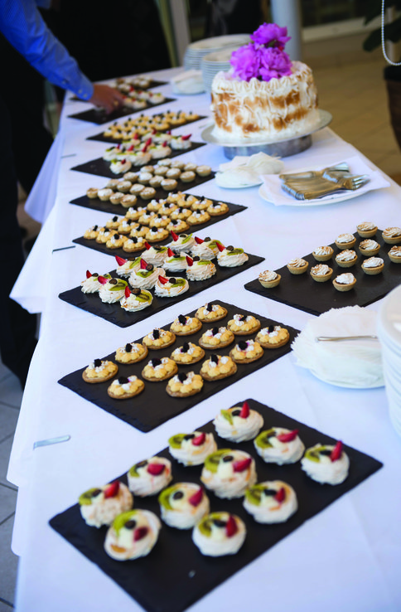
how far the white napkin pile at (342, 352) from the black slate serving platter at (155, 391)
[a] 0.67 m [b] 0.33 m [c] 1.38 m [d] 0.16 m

[b]

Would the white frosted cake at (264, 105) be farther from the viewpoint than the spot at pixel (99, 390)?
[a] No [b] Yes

[b]

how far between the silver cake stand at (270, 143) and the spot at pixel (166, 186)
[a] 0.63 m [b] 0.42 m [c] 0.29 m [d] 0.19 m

[c]

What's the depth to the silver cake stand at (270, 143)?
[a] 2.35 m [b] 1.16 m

[a]

